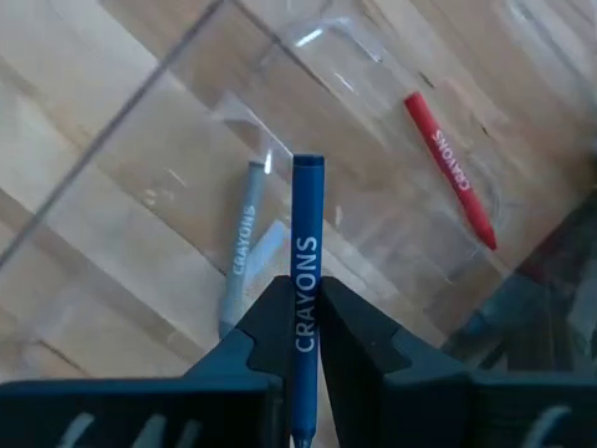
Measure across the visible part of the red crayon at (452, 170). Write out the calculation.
True span: about 8.8 cm
Endpoints: (411, 94), (494, 248)
Span in pixels = sqrt((494 - 411)^2 + (248 - 94)^2) = 175 px
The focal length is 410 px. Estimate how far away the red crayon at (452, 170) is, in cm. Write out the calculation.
Depth = focal length * true span / span in pixels = 410 * 8.8 / 175 = 20.6 cm
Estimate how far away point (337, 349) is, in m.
0.08
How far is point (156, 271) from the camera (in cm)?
19.3
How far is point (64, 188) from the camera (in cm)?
18.1
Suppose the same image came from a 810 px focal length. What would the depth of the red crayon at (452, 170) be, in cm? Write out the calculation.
Depth = focal length * true span / span in pixels = 810 * 8.8 / 175 = 40.7 cm
